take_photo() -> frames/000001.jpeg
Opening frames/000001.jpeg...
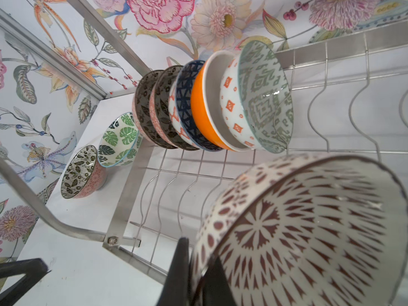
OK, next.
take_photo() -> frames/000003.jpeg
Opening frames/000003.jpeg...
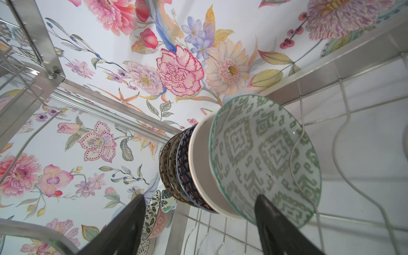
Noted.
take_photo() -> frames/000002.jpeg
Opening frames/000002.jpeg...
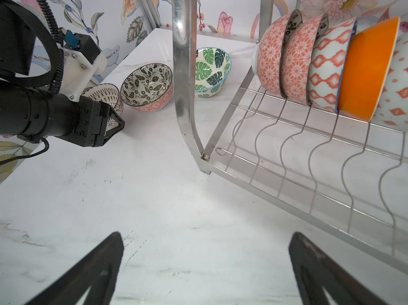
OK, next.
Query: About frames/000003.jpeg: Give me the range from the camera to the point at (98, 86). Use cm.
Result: around 50.8 cm
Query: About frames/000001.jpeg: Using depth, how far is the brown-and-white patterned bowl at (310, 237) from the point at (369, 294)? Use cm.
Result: around 3.6 cm
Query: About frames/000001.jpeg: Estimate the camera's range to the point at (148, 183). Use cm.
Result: around 35.9 cm
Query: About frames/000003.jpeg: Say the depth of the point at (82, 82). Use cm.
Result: around 50.9 cm
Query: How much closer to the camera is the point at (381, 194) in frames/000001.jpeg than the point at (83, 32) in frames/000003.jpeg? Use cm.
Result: 23.3 cm
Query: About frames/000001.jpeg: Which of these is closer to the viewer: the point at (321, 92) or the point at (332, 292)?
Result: the point at (332, 292)
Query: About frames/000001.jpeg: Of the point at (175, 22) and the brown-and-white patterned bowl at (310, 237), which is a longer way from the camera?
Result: the point at (175, 22)
